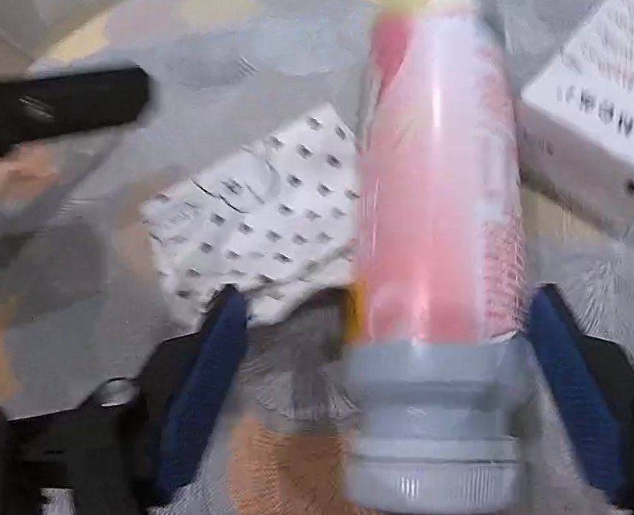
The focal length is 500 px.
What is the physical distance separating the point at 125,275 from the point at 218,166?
5.3cm

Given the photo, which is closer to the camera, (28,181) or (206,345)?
(206,345)

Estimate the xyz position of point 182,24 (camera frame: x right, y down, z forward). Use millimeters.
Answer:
(-75, -120, 236)

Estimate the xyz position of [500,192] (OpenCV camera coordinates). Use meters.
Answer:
(0.045, -0.016, 0.116)

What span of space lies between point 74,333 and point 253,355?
69 millimetres

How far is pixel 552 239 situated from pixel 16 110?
16.3cm

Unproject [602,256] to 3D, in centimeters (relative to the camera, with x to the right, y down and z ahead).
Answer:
(9.4, 0.3, 14.5)

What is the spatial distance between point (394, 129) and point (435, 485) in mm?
89

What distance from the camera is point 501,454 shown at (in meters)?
0.098

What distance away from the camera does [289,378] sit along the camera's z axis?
0.477 feet

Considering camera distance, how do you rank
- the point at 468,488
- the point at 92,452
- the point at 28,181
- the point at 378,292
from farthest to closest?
the point at 28,181 → the point at 378,292 → the point at 468,488 → the point at 92,452

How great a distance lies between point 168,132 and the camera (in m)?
0.200

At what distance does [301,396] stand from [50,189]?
0.142 metres

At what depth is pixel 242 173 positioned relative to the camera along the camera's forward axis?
17.7 centimetres

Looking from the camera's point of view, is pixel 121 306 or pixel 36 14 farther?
pixel 36 14

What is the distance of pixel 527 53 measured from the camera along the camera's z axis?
0.622ft

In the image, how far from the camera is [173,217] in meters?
0.176

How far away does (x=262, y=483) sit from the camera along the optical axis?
0.132 m

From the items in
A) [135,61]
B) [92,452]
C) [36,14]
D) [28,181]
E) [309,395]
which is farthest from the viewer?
[36,14]

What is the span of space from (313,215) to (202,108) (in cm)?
8.1

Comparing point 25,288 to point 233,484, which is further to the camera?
point 25,288

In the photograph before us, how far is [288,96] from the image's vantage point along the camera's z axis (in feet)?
0.651

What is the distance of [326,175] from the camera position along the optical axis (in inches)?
6.69
